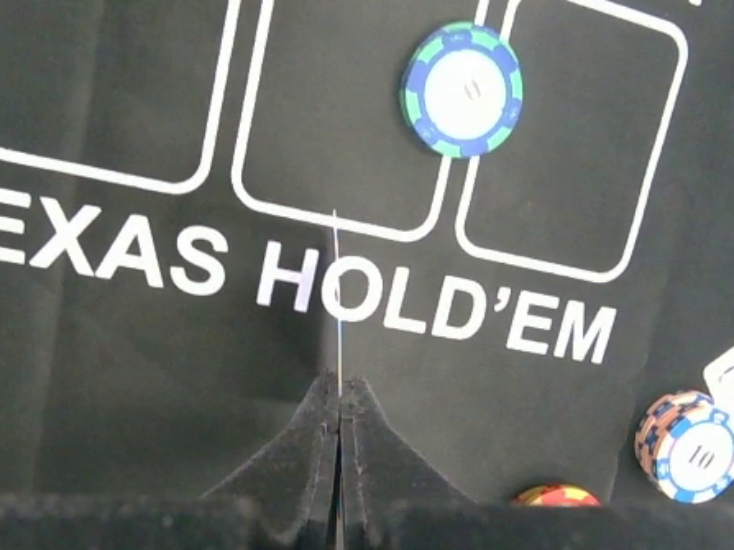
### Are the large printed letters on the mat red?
No, they're white.

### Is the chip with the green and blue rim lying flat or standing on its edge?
It is lying flat on the mat.

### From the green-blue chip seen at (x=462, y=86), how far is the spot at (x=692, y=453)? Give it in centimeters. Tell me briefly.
Somewhere around 16.7cm.

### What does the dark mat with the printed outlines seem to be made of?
It seems to be made of a thin, black fabric-like material.

